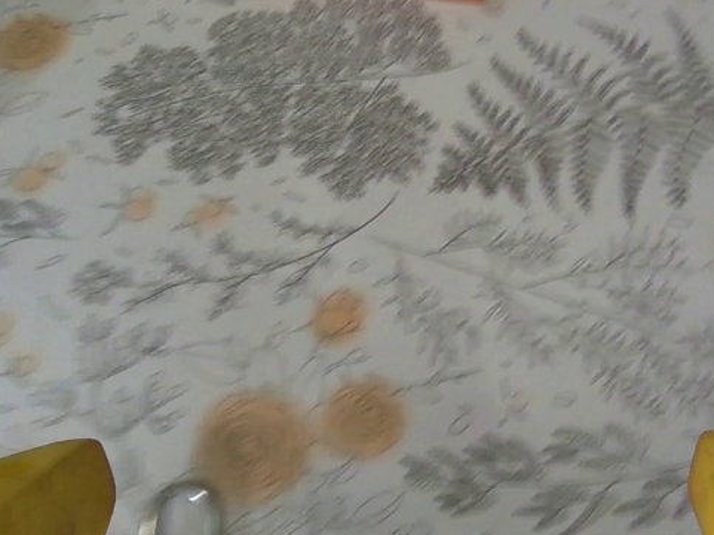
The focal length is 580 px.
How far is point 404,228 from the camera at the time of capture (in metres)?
0.23

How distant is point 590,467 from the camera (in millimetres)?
204

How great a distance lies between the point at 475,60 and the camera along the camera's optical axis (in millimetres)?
253

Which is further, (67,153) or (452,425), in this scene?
(67,153)

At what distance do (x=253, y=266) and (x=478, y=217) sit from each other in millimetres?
92

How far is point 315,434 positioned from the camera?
0.21 meters

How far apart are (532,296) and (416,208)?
0.06 metres

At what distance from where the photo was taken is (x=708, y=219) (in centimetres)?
22.8

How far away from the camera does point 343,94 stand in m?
0.25

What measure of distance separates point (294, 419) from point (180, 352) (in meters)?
0.05

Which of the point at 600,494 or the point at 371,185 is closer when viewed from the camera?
the point at 600,494

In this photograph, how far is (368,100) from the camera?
0.817ft

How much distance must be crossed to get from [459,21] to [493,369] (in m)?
0.16

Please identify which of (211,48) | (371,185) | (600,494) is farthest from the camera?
(211,48)

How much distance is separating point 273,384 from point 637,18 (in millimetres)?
230

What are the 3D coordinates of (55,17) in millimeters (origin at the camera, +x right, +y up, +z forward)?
(-137, 114, 266)

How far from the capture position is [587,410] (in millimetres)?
209

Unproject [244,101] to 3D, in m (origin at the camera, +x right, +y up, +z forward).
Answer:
(-0.048, 0.071, 0.250)

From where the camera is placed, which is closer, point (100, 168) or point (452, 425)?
point (452, 425)

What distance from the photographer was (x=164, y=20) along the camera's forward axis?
0.26 m

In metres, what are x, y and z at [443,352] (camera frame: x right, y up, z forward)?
(0.032, -0.032, 0.217)

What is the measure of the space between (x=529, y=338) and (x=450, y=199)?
0.06 metres

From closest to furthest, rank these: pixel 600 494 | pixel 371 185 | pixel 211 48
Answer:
pixel 600 494 → pixel 371 185 → pixel 211 48
